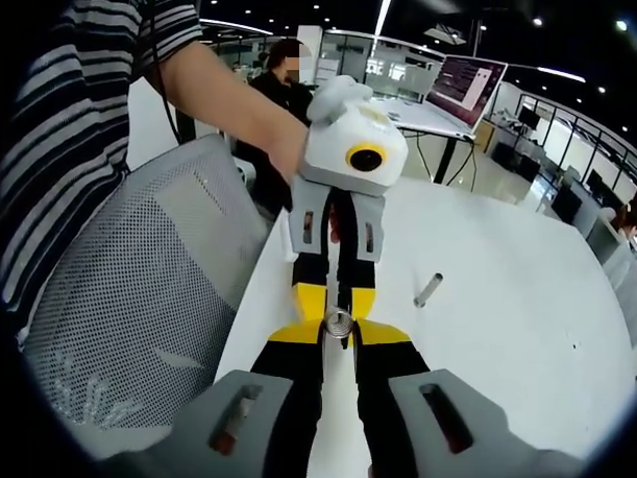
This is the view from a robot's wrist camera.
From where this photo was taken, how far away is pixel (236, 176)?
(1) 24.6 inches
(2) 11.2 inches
(2)
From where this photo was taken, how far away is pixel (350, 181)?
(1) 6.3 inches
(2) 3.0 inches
(1)
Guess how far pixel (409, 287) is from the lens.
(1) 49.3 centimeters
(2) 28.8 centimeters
(2)
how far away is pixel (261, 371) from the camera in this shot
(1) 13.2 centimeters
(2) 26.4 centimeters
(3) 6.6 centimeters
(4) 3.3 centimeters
(3)
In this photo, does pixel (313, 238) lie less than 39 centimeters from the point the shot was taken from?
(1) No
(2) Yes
(2)
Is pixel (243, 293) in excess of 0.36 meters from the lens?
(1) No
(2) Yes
(1)
